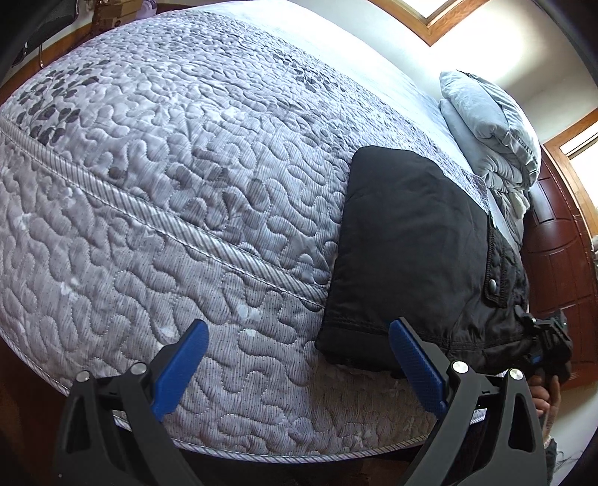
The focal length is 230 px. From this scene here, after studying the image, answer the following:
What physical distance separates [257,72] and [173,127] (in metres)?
0.18

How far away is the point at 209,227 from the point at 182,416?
0.12 metres

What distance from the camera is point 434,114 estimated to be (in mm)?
765

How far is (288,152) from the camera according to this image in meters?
0.20

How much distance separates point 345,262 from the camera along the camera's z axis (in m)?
0.16

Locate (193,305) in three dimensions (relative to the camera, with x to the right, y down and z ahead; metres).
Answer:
(-0.063, 0.031, 0.125)

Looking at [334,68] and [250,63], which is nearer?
[250,63]

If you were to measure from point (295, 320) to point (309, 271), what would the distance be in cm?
3.8

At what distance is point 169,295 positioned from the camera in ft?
0.39

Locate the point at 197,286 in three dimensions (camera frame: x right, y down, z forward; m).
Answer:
(-0.061, 0.020, 0.130)

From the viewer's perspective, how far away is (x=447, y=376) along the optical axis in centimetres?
6.3

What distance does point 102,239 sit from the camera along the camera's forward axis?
10.5 cm

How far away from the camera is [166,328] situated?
11.1 cm

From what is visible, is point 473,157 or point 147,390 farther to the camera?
point 473,157

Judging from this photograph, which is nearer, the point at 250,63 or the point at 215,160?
the point at 215,160

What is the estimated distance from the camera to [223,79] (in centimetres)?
20.0

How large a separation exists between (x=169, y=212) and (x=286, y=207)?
0.09 metres

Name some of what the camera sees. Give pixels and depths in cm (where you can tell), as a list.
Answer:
- black pants [411,239]: 14.5 cm
- pillows [486,123]
- bed [168,187]: 13.6 cm
